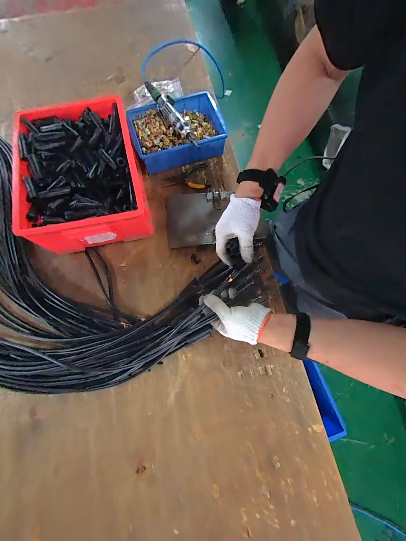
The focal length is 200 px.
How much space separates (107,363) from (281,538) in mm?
546

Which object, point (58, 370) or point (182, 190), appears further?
point (182, 190)

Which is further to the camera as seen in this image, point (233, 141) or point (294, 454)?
point (233, 141)

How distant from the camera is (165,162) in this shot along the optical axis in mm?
652

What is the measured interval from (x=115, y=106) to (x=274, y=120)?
1.533 ft

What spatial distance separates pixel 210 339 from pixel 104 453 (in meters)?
0.411

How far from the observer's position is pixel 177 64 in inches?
34.39

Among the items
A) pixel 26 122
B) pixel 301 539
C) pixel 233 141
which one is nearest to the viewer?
pixel 301 539

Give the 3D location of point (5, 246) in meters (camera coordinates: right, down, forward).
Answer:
(-0.581, -0.072, 0.582)

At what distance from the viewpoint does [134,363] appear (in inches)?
19.17

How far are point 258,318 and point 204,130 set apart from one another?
0.638 m

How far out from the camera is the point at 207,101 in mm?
676

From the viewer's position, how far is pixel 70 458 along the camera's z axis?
53.1 cm

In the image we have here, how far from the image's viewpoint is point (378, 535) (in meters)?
0.966

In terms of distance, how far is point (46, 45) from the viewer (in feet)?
2.737

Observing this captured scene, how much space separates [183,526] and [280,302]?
56.7 centimetres

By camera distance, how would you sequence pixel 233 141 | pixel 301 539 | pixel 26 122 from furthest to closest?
pixel 233 141 > pixel 26 122 > pixel 301 539

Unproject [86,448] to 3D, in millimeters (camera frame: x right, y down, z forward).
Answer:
(-313, 479, 531)

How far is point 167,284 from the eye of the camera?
58.4cm

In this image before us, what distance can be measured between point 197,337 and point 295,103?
0.526 metres

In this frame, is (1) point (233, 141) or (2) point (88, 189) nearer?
(2) point (88, 189)

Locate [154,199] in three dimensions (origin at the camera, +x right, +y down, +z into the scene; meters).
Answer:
(-0.159, -0.234, 0.653)

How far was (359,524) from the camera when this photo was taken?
38.67 inches
